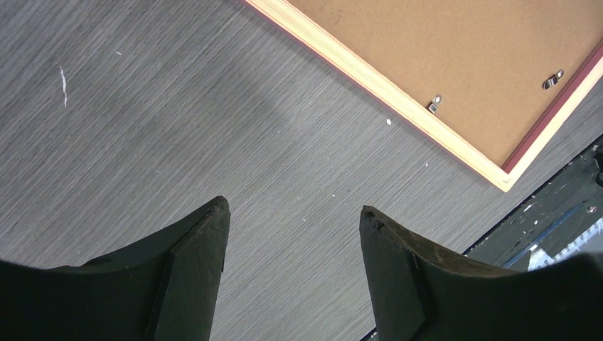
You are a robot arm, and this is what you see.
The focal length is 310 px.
Which is farther from the spot the photo was taken from, the point at (363, 34) or the point at (587, 126)?
Answer: the point at (587, 126)
Which is farther from the spot the photo was taken from, the point at (419, 317) or the point at (110, 299)?
Answer: the point at (419, 317)
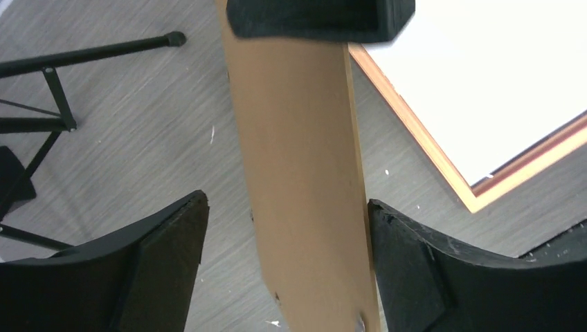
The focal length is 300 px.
Which is farther from the spot the photo was taken from, the point at (132, 72) or the point at (121, 236)?
Answer: the point at (132, 72)
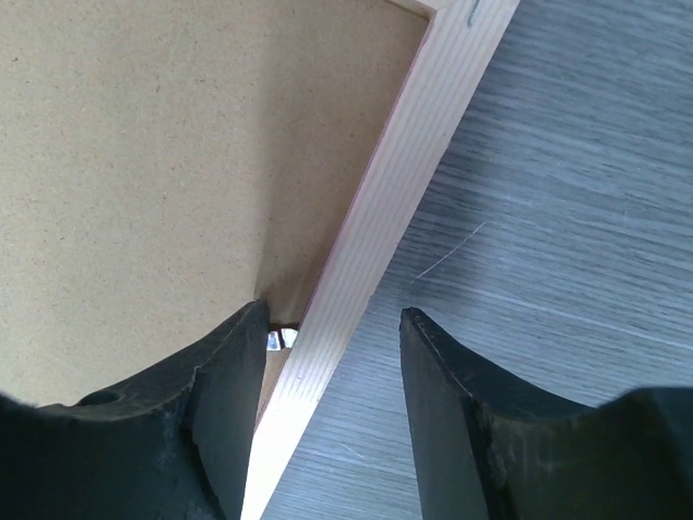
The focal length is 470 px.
Which is farther from the spot the photo was taken from, the point at (27, 389) or the point at (366, 275)?
Answer: the point at (27, 389)
